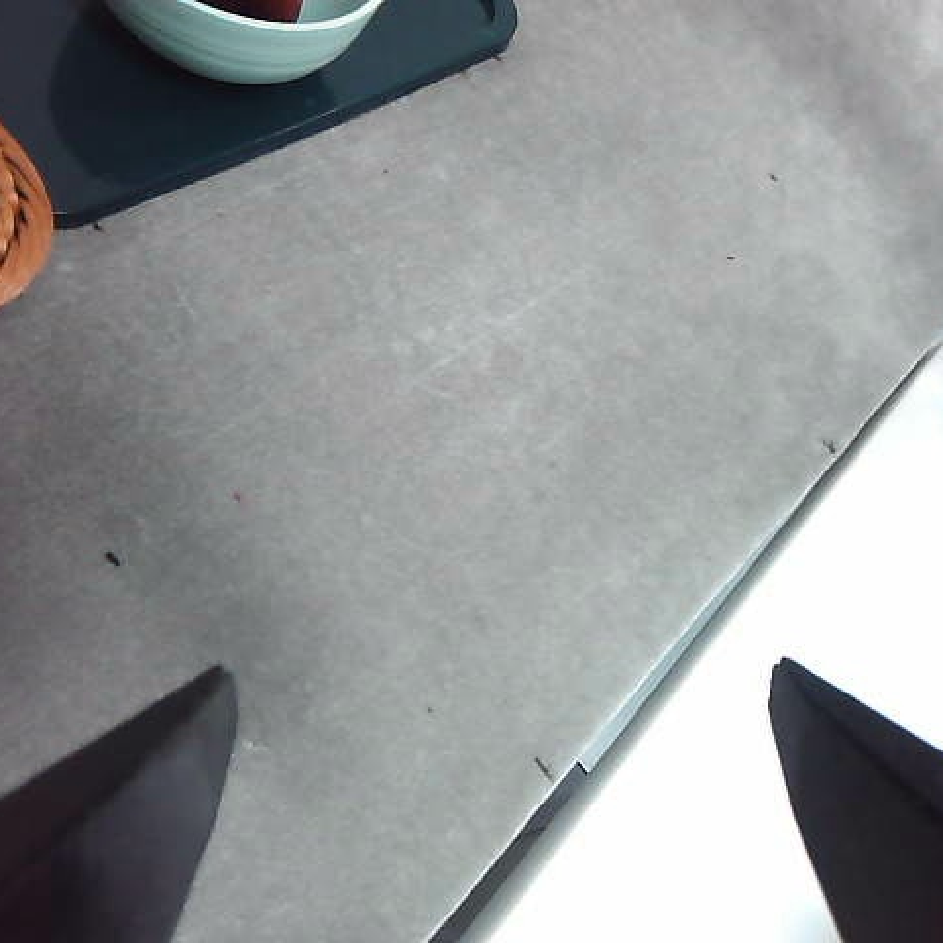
Q: Does the dark tray near (118, 126) lie more than 200 mm away from the gripper's fingertips in a direct line?
A: yes
Q: Are my jaws positioned on the right of the bowl near (219, 44)?
A: yes
Q: Based on this camera view, which vertical direction (up or down) moves the gripper toward the bowl near (219, 44)?
A: up
